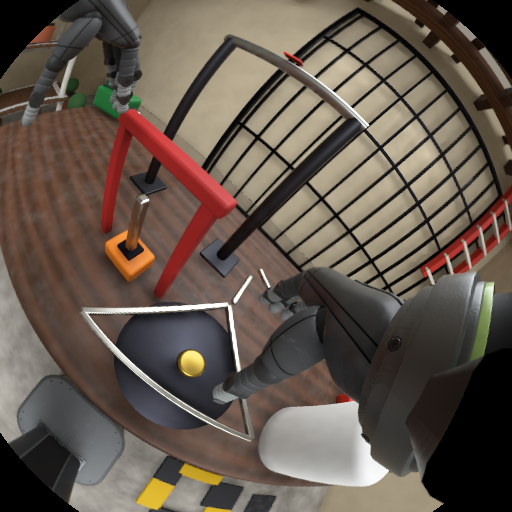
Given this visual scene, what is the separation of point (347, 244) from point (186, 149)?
2021mm

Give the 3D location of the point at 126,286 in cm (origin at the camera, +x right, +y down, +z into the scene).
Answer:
(-27.5, 6.5, 32.9)

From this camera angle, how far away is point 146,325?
8.09 inches

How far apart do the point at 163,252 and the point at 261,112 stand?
1.64 meters

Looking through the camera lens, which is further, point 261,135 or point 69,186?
point 261,135

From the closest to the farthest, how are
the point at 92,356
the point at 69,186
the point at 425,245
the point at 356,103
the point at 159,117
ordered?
1. the point at 92,356
2. the point at 69,186
3. the point at 356,103
4. the point at 425,245
5. the point at 159,117

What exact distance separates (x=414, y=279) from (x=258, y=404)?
2139 millimetres

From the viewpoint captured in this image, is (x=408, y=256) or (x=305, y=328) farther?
(x=408, y=256)

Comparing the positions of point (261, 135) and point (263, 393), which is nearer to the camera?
point (263, 393)

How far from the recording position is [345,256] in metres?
1.68

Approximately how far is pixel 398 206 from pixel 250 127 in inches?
61.63

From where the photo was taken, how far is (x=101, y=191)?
383 mm

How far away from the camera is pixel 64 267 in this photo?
242 millimetres

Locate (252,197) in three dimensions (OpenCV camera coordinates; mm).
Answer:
(-36, -596, 1846)

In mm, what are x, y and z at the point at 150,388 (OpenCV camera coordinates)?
(-127, 159, 160)

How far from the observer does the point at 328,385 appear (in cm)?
52.4

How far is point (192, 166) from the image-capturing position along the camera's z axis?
194 mm

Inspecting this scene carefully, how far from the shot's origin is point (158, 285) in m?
0.33

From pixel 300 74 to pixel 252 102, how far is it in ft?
4.65

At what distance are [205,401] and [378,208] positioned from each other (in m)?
1.70

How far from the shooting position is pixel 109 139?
485mm

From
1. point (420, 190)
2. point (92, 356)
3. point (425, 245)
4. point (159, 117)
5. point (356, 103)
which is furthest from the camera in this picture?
point (159, 117)

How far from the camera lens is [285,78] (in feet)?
3.46
